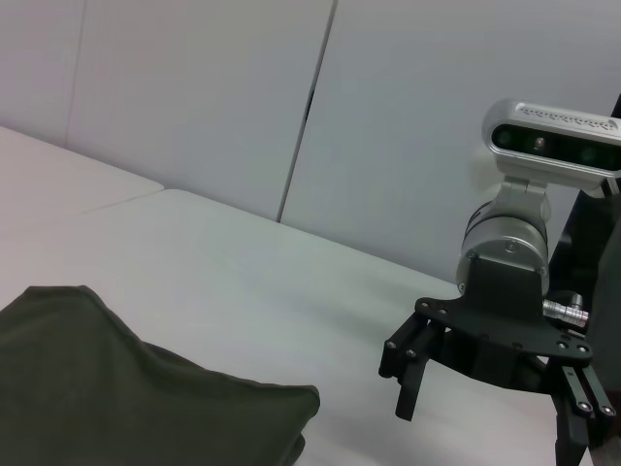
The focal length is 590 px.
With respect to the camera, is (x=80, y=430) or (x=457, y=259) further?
(x=457, y=259)

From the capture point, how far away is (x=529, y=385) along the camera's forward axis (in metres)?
0.315

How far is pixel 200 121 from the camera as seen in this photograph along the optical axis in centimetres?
89.1

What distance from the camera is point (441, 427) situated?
0.476m

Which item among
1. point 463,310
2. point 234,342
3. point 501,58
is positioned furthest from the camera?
point 501,58

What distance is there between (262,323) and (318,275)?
174 mm

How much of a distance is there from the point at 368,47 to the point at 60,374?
587 mm

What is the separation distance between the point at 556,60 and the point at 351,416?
0.548m

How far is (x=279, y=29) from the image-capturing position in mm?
830

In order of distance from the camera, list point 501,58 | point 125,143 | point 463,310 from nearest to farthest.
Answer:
point 463,310 < point 501,58 < point 125,143

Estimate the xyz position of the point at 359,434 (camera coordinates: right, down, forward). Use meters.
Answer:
(0.041, 0.147, 0.439)

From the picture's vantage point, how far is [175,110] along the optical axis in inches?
35.30

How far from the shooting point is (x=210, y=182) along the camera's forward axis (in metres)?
0.910

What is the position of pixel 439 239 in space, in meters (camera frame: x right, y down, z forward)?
(0.193, 0.005, 0.846)

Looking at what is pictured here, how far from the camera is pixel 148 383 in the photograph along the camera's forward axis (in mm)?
426

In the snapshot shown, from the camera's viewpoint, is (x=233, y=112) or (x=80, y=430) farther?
(x=233, y=112)

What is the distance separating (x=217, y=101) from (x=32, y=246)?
14.86 inches

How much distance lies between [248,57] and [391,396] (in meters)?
0.546

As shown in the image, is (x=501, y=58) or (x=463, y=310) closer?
(x=463, y=310)

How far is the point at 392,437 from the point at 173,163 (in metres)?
0.605

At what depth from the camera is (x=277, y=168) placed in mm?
878

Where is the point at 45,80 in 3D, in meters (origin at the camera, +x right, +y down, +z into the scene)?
(-0.408, -0.246, 0.943)

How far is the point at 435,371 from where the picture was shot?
566 millimetres
